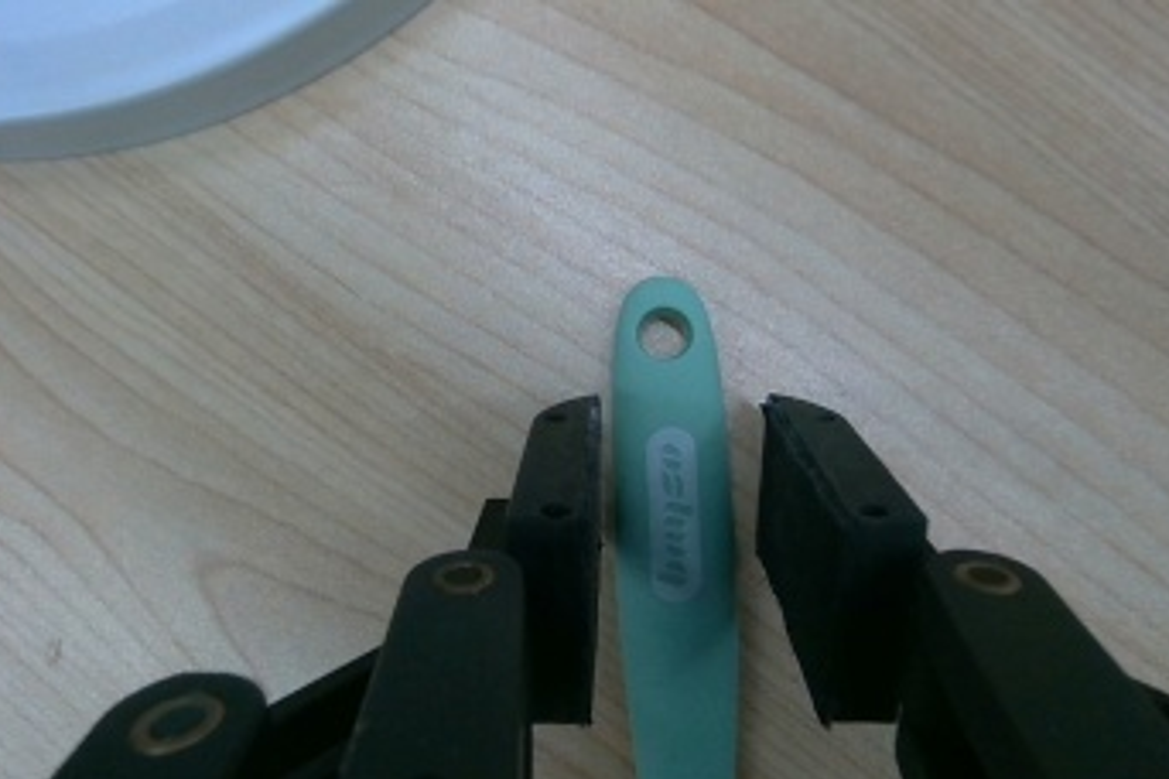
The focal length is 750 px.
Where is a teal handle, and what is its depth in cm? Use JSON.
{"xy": [668, 421], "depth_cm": 9.2}
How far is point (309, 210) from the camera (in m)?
0.118
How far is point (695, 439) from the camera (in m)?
0.092
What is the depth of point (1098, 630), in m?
0.114
